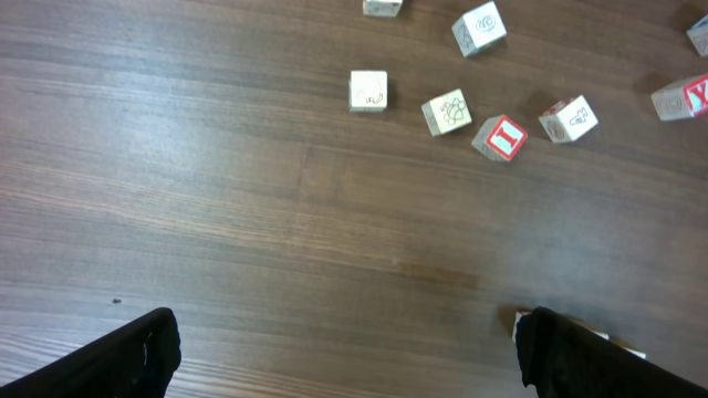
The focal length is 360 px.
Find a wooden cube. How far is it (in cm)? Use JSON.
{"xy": [500, 138], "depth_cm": 31.5}
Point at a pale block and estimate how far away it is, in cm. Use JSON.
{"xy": [446, 111], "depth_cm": 30.9}
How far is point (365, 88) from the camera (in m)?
0.303
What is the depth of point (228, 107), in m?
0.324
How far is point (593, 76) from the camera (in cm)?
34.7
